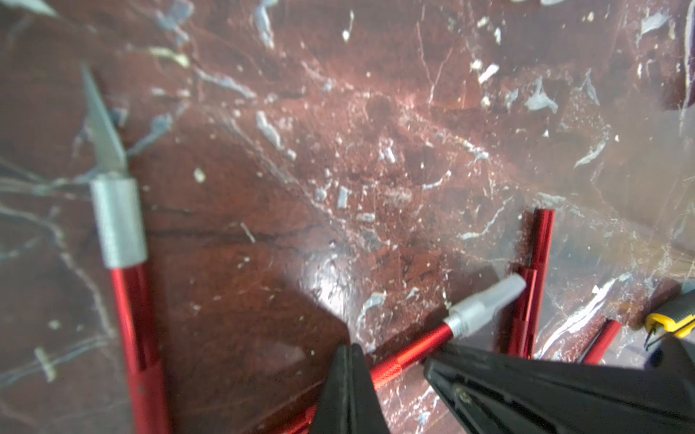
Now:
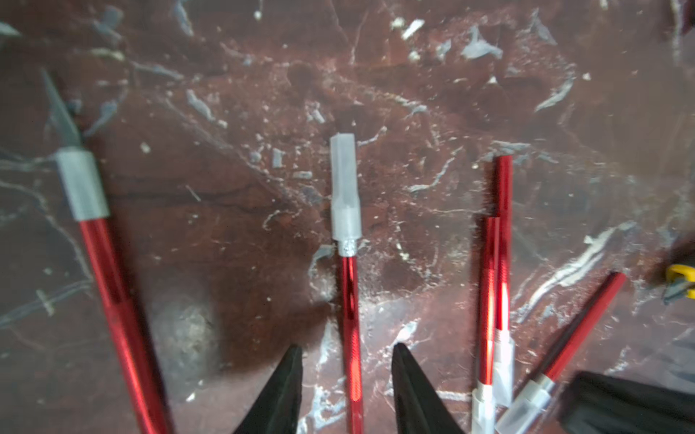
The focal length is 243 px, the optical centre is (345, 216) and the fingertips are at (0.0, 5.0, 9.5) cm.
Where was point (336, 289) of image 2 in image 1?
[380, 340]
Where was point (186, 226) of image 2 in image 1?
[234, 270]
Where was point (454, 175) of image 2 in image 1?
[501, 224]
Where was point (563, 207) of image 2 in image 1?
[581, 259]
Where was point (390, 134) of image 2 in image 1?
[453, 180]
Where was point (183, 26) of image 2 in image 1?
[264, 35]
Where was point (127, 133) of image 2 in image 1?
[180, 156]
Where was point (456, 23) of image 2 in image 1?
[525, 73]
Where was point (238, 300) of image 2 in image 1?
[280, 354]
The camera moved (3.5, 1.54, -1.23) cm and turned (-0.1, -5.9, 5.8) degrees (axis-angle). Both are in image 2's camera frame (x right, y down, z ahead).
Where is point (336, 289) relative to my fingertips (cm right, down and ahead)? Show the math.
Match in image 1: (380, 340)
Lens distortion: small
With the camera's turn undone = (380, 340) rotated by (0.1, 5.9, -5.8) degrees = (419, 337)
Shift in x = 419 - 336 = 83 px
Pixels from centre = 419 - 345 = 74 px
Depth = (focal length * move right - pixels from centre * move ahead) / shift = (243 * 3.5 - 74 * (-1.23)) / 83 = (850.5 - (-91.02)) / 83 = 941.52 / 83 = 11.3 cm
Right of the camera ~ -0.4 cm
Down from the camera ~ 3.2 cm
Offset = (right, down, depth) - fingertips = (-0.4, 3.2, 11.3) - (0.0, 5.0, 9.5) = (-0.4, -1.8, 1.8) cm
Would closing now pinch that exact spot? no
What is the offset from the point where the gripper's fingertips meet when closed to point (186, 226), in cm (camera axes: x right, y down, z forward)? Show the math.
Match in image 1: (234, 270)
Lens distortion: small
With the camera's turn undone = (234, 270) rotated by (0.1, 5.9, -5.8) degrees = (269, 277)
Shift in x = 269 - 186 = 83 px
Pixels from centre = 269 - 345 = -76 px
Depth = (focal length * move right - pixels from centre * move ahead) / shift = (243 * 3.5 - (-76) * (-1.23)) / 83 = (850.5 - 93.48) / 83 = 757.02 / 83 = 9.1 cm
Right of the camera = (x - centre x) * depth / focal length = (186 - 345) * 9.1 / 243 = -6.0 cm
Down from the camera = (y - centre y) * depth / focal length = (226 - 216) * 9.1 / 243 = 0.4 cm
Offset = (right, down, depth) - fingertips = (-6.0, 0.4, 9.1) - (0.0, 5.0, 9.5) = (-6.0, -4.6, -0.4) cm
Would closing now pinch that exact spot? no
